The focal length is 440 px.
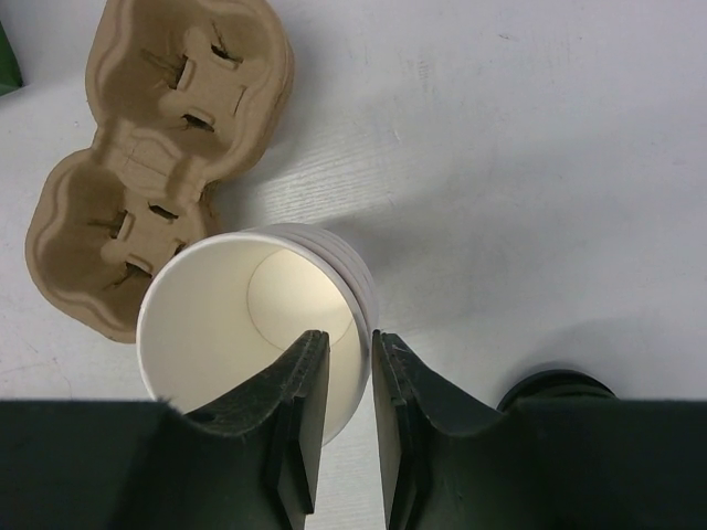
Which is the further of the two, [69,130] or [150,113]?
[69,130]

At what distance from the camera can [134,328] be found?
262 millimetres

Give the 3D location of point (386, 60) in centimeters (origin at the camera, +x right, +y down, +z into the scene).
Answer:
(2.3, -13.3, 28.4)

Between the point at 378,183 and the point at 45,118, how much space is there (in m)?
0.244

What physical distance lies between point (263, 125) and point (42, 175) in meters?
0.196

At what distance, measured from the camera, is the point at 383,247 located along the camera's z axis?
11.90 inches

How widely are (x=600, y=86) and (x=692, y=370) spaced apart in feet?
0.664

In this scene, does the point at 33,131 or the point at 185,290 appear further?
the point at 33,131

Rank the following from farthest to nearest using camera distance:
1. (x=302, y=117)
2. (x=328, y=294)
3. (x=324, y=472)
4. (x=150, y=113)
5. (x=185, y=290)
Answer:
(x=324, y=472) > (x=302, y=117) > (x=150, y=113) > (x=328, y=294) > (x=185, y=290)

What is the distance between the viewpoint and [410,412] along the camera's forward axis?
0.077 m

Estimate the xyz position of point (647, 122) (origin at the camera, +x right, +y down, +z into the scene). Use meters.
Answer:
(0.190, -0.090, 0.275)

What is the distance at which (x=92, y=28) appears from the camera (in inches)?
11.66

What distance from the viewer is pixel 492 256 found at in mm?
297

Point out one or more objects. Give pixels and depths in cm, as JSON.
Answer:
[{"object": "top cup", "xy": [238, 321], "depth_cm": 21.3}]

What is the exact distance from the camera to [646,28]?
267 mm

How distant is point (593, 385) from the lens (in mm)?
276

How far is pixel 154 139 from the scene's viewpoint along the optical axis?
0.244 m

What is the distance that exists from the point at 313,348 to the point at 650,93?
0.283 m
